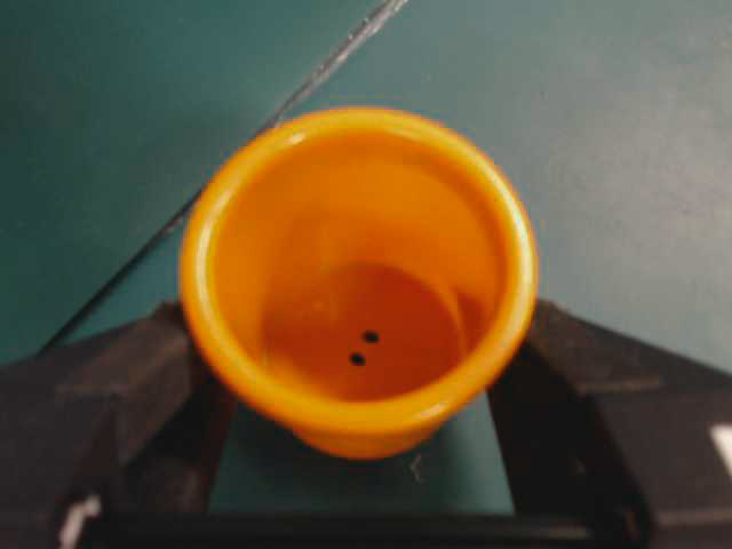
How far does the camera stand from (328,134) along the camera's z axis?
0.120m

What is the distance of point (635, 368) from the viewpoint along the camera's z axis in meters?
0.096

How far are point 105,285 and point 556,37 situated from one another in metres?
0.128

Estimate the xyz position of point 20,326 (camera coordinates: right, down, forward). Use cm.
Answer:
(-7.2, 1.2, 15.6)

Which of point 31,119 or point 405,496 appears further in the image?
point 31,119

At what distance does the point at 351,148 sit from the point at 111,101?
9.0 cm

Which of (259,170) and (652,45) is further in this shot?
(652,45)

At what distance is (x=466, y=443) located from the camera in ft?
0.468

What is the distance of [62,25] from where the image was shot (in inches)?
7.79

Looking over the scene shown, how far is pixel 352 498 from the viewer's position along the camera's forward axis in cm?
13.9

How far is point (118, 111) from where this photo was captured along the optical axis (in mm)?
183

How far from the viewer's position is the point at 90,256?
163mm

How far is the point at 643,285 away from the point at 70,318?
123mm

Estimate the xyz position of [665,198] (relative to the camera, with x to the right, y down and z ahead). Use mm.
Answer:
(71, -16, 165)

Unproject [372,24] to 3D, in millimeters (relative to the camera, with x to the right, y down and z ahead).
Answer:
(5, -65, 192)

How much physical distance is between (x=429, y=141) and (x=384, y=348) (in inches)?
2.14

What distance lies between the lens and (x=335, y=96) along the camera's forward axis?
0.182 meters

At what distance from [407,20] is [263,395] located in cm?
12.7

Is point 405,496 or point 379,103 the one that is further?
point 379,103

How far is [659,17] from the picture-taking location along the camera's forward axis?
19.0cm

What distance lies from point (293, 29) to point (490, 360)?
0.404 feet
